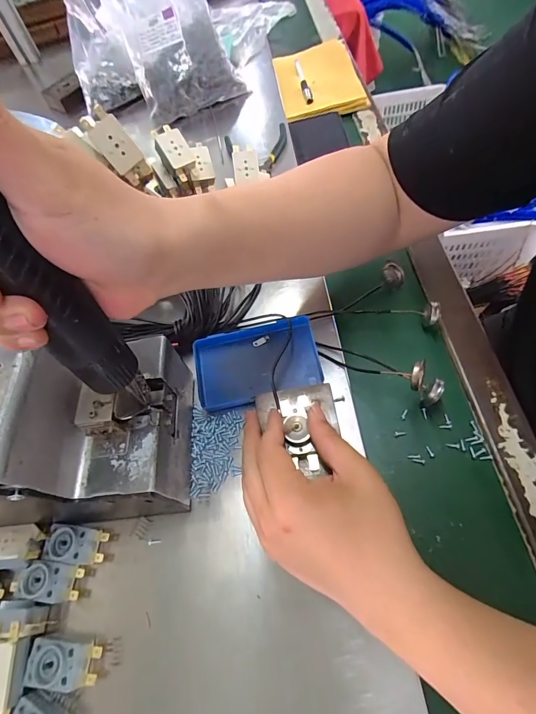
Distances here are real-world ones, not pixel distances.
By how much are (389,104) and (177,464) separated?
1.75 meters

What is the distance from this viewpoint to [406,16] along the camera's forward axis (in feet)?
6.43

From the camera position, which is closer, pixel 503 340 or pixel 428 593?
pixel 428 593

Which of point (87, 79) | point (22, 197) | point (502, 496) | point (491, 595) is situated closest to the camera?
point (22, 197)

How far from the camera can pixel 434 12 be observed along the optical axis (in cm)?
204.7

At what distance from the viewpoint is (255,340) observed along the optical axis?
13.86 inches

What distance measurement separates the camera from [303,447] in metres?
0.27

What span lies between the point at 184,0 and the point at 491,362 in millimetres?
718

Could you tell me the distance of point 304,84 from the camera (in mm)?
610

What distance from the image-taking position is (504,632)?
205 millimetres

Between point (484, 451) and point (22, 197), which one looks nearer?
point (22, 197)

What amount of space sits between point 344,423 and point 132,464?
173 mm

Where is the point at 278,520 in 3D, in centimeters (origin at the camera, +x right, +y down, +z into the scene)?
(0.6, 9.9, 21.3)

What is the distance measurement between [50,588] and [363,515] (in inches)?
9.35

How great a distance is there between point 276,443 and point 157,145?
31.6cm

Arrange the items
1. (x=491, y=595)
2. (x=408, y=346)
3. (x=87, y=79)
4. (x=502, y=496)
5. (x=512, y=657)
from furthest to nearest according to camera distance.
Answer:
(x=87, y=79), (x=408, y=346), (x=502, y=496), (x=491, y=595), (x=512, y=657)

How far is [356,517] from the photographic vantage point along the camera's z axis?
215mm

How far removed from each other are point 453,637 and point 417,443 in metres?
0.15

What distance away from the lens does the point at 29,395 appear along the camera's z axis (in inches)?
8.11

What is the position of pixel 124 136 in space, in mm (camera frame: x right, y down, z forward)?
(-118, -178, 292)

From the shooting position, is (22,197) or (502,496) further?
(502,496)

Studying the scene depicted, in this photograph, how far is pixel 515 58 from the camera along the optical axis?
0.735 feet

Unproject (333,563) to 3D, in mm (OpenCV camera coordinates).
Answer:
(38, 124, 212)
